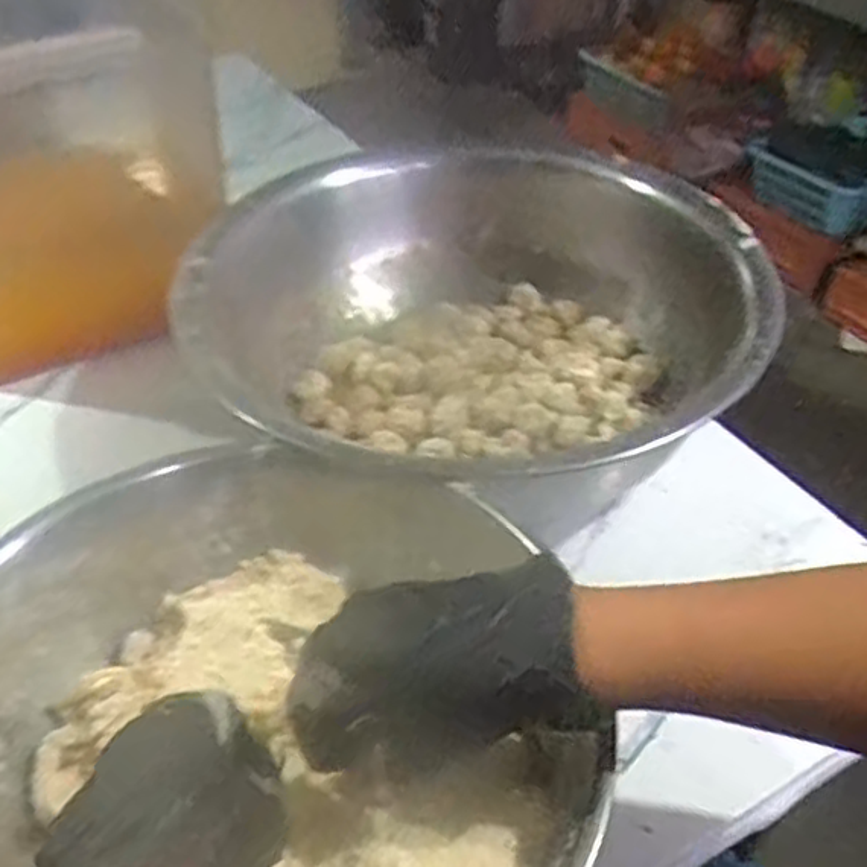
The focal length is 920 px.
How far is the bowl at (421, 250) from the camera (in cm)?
64.8
